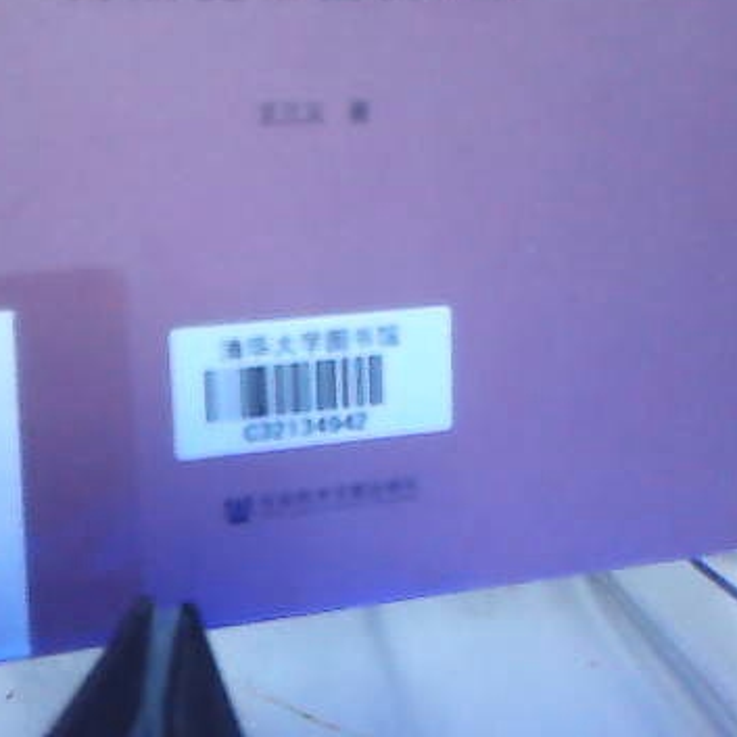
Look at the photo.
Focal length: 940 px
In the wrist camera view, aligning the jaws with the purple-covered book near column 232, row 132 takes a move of 0.5 cm right and 3.1 cm up.
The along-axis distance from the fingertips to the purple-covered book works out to 5.2 cm.
